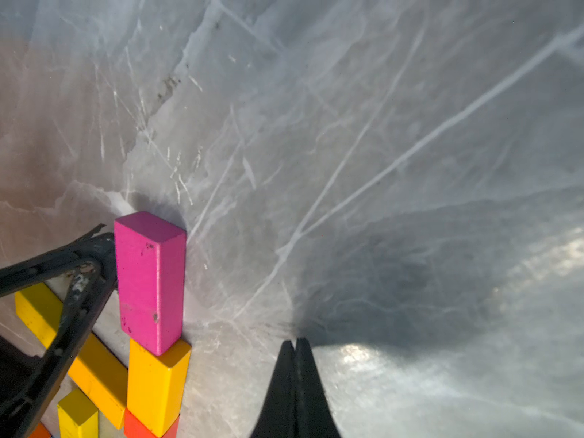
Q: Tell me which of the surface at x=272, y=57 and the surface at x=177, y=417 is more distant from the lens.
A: surface at x=177, y=417
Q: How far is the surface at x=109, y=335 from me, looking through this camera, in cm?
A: 17.5
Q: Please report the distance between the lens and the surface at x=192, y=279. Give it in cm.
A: 12.1
